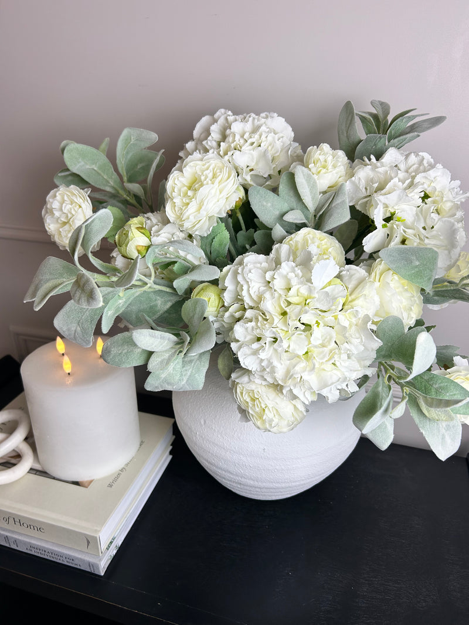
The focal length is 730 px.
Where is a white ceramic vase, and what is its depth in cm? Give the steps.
Position in the image: (261, 448)
Endpoints: (178, 426), (347, 456)
Span in the image = sqrt((347 - 178)**2 + (456 - 426)**2) = 172 px
Physical span ~ 21.8 cm
Distance = focal length * physical span / span in the image = 730 * 21.8 / 172 = 92.5 cm
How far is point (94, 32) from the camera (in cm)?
106.2
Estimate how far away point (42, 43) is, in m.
1.098
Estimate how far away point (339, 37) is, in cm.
96.3
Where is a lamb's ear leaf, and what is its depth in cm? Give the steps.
Position in the image: (413, 263)
Endpoints: (381, 250), (436, 273)
Span in the image = sqrt((436 - 381)**2 + (273 - 250)**2) = 60 px
Physical span ~ 6.1 cm
Distance = focal length * physical span / span in the image = 730 * 6.1 / 60 = 74.2 cm
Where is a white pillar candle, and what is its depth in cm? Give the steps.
Position in the image: (81, 412)
Endpoints: (52, 343), (106, 474)
Span in the image = sqrt((106 - 52)**2 + (474 - 343)**2) = 142 px
Physical span ~ 19.2 cm
Distance = focal length * physical span / span in the image = 730 * 19.2 / 142 = 98.7 cm
